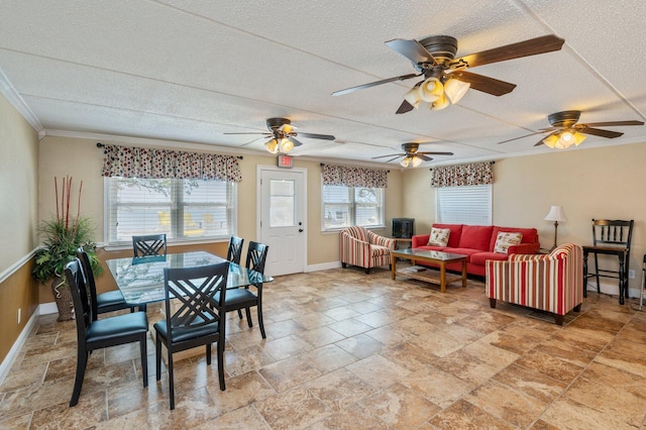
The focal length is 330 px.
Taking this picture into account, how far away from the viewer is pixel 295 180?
6.15 meters

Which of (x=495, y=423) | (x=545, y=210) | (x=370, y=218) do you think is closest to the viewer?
(x=495, y=423)

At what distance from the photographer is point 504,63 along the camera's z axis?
7.19 feet

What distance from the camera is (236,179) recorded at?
5.36 meters

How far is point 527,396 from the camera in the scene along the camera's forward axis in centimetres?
226

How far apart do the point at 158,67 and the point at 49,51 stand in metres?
0.61

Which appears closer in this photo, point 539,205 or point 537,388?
point 537,388

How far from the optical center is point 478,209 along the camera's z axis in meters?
6.47

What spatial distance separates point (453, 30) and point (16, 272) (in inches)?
156

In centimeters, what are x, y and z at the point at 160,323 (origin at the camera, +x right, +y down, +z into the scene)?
(-119, 80, 240)

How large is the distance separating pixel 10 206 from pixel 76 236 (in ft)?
3.62

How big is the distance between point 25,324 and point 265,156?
12.5ft

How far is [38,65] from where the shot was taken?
87.0 inches

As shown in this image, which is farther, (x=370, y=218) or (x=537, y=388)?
(x=370, y=218)

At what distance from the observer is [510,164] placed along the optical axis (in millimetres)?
5934

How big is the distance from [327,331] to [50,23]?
3.16 meters

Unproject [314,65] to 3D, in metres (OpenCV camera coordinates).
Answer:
(-0.06, -1.03, 2.23)

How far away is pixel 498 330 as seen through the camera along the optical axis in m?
3.41

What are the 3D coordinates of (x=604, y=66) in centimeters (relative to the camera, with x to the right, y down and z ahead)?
(193, -102, 223)

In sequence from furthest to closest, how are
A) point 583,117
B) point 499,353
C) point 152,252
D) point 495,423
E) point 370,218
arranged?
point 370,218 > point 152,252 > point 583,117 > point 499,353 > point 495,423

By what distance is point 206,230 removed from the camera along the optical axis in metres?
5.21

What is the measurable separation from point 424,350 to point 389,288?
2186mm

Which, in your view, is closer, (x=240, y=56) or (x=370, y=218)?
(x=240, y=56)
